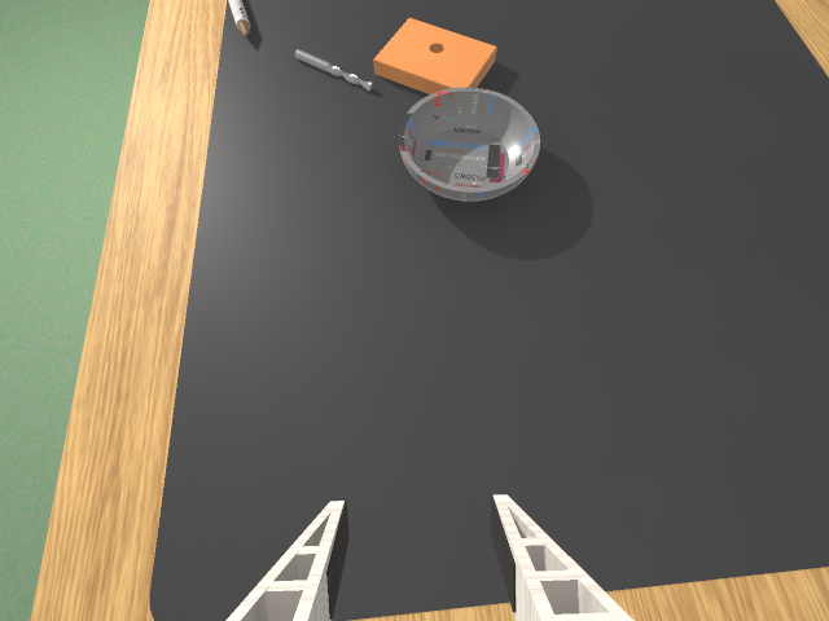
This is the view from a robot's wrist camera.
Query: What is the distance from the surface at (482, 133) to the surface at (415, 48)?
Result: 8.2 cm
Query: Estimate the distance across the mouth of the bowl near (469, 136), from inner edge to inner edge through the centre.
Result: 7.4 cm
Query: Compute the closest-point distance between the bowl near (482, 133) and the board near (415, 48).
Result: 0.8 cm
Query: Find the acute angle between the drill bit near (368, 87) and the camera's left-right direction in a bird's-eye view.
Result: 33°
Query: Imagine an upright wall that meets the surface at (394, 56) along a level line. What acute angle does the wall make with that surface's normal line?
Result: 0°
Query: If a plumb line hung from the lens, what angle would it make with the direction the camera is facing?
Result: 25°
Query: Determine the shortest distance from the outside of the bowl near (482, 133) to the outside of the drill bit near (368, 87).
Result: 4.9 cm
